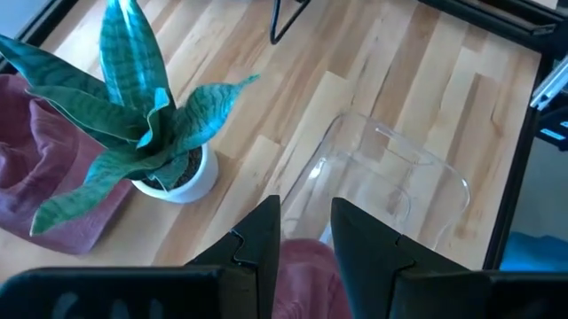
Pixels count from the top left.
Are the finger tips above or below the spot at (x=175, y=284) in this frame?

above

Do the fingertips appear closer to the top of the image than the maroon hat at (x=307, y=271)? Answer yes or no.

yes

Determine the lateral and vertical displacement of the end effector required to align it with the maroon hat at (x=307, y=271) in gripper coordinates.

1.0 cm right, 13.8 cm down

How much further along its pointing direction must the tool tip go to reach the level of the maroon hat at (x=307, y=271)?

12.7 cm

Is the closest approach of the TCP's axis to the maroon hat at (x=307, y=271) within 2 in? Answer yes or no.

no

